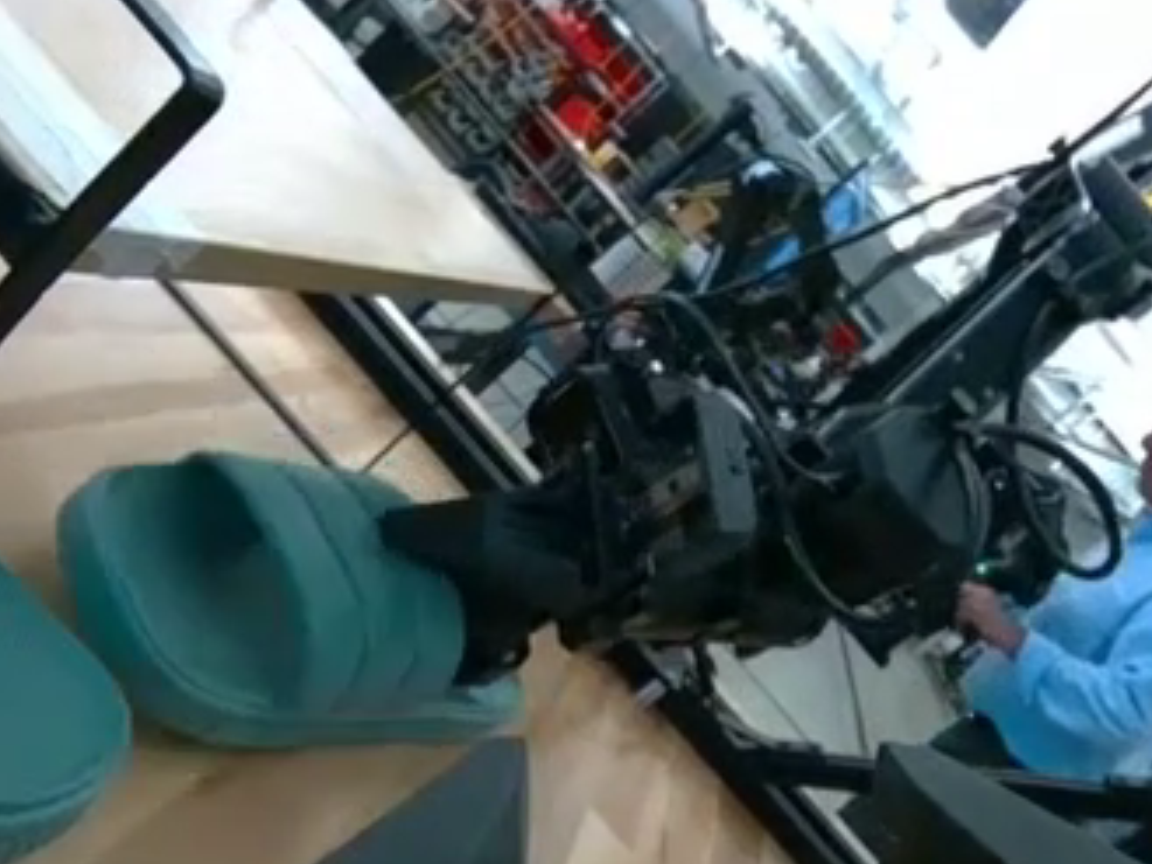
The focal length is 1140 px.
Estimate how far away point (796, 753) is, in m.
0.740
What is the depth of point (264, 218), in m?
0.249
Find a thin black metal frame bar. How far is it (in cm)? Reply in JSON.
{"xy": [43, 236], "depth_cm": 17.3}
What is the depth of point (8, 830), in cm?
23.7
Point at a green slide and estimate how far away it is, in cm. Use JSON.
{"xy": [278, 631], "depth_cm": 33.4}
